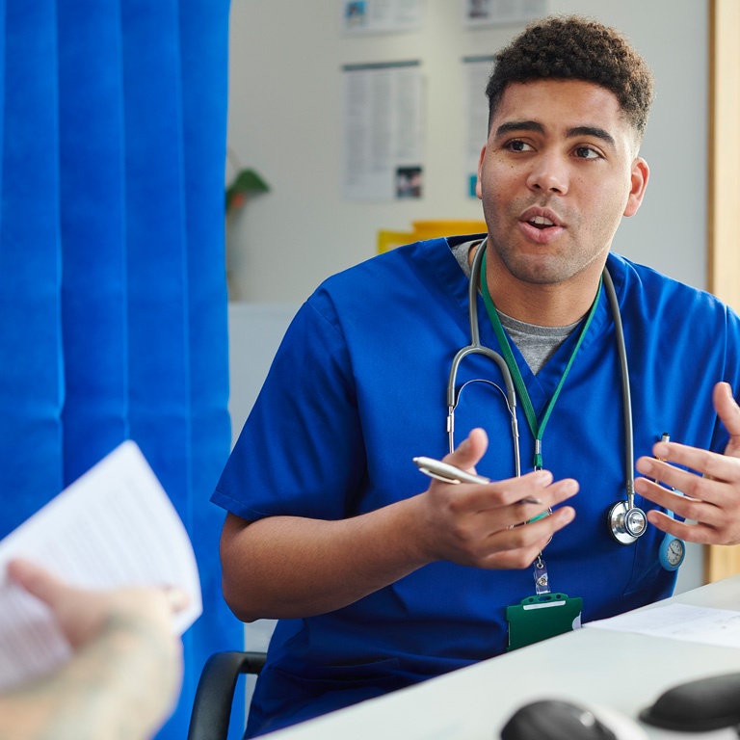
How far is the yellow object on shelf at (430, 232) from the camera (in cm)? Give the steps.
Opposite edges: (377, 242), (484, 221)
True size ~ 28.2 cm
Apparent size = sqrt((484 - 377)**2 + (242 - 221)**2) = 109 px
Focal length ~ 820 px
Distance = focal length * true size / apparent size = 820 * 28.2 / 109 = 212.1 cm
